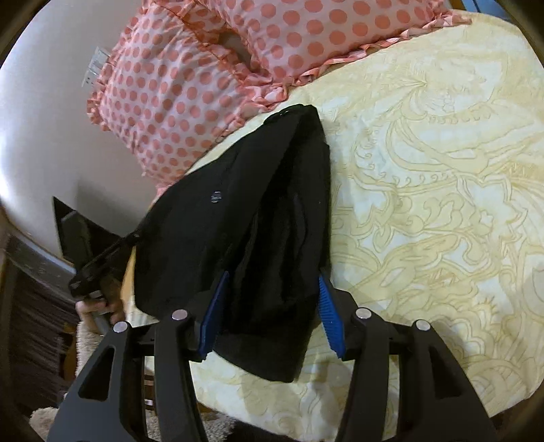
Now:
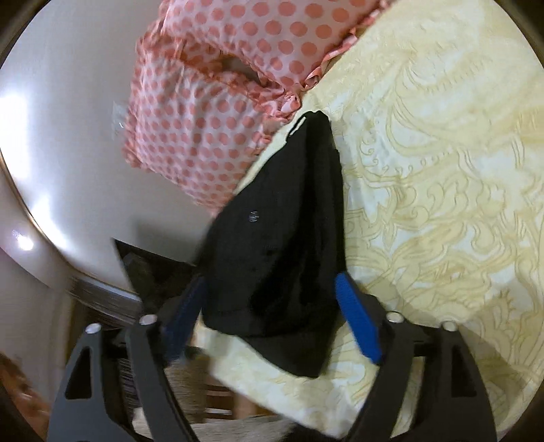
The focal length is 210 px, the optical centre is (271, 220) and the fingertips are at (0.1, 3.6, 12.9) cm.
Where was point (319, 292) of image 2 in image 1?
[294, 287]
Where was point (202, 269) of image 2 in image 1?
[141, 245]
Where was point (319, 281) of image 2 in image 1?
[301, 275]
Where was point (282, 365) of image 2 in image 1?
[242, 365]
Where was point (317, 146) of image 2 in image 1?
[306, 138]
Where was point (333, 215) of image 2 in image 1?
[324, 207]
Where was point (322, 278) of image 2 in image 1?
[304, 272]
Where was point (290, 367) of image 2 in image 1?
[253, 368]
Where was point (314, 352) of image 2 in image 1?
[284, 352]
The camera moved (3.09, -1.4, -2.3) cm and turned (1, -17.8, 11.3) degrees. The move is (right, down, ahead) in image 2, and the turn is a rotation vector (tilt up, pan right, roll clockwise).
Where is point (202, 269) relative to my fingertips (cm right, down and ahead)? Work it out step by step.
Same point in image 1: (141, 245)
Lens distortion: too large to triangulate
Depth ≈ 35.1 cm
Right of the camera ≈ -12.3 cm
Down from the camera ≈ 8.6 cm
Offset = (right, down, depth) - fingertips = (-12.3, 8.6, 35.1) - (0.1, 3.6, 12.9) = (-12.4, 5.0, 22.2) cm
Would closing now pinch that exact spot? no
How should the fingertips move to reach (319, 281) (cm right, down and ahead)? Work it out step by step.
Same point in image 1: (301, 275)
Lens distortion: small
Corrected for the turn = (301, 275) rotated by (-1, 17.8, -11.3) degrees = (385, 271)
Disparity in x = 385 - 319 = 66 px
Pixels from centre = 385 - 271 = 114 px
Depth = (focal length × move right - pixels from centre × move ahead) / disparity = (210 × 3.09 - 114 × (-2.3)) / 66 = (648.9 - (-262.2)) / 66 = 911.1 / 66 = 13.8 cm
Right of the camera ≈ 3.3 cm
Down from the camera ≈ 4.2 cm
Offset = (right, down, depth) - fingertips = (3.3, 4.2, 13.8) - (0.1, 3.6, 12.9) = (3.2, 0.6, 0.9) cm
Would closing now pinch that exact spot? maybe
